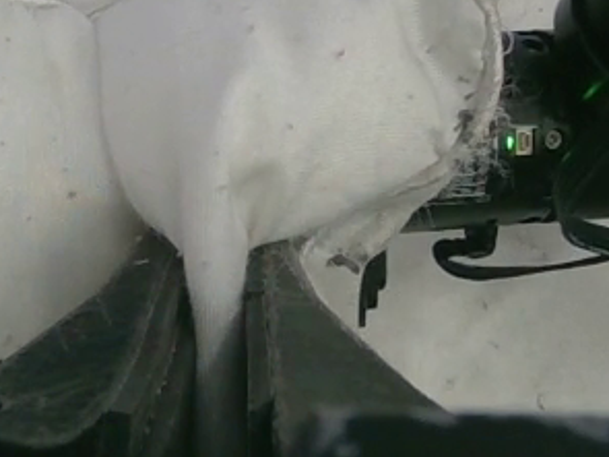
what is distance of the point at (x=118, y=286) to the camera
About 11.1 centimeters.

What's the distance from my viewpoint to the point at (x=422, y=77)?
Roughly 13.5 centimeters.

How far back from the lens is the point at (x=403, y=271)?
36.7 centimeters, roughly.

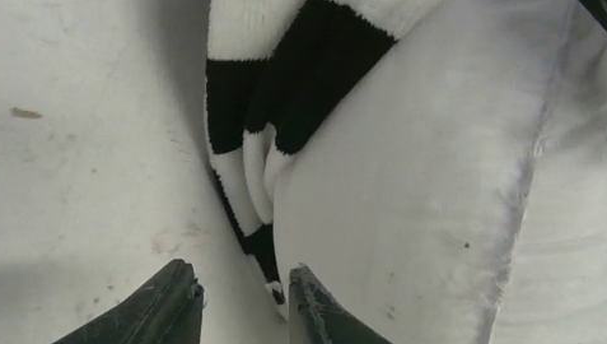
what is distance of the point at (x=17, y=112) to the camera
About 20.5 centimeters.

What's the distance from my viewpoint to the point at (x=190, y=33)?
Roughly 28.6 centimeters.

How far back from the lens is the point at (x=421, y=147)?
20.6 centimeters, roughly.

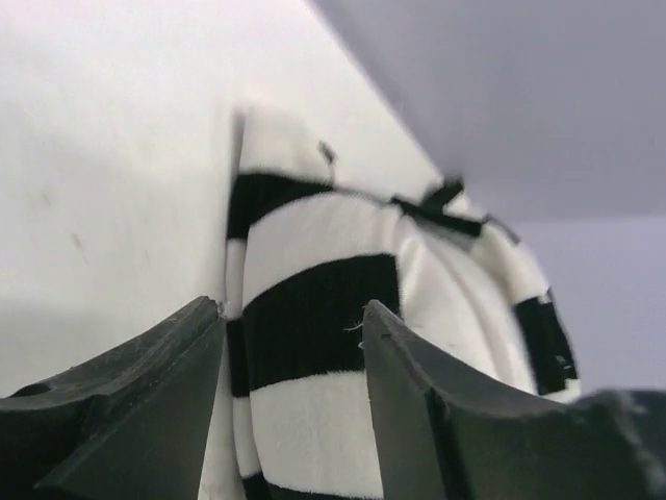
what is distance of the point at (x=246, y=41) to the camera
About 36.0 centimeters.

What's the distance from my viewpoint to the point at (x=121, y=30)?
Roughly 26.3 centimeters.

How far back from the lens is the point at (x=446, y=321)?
30.7 centimeters, roughly.

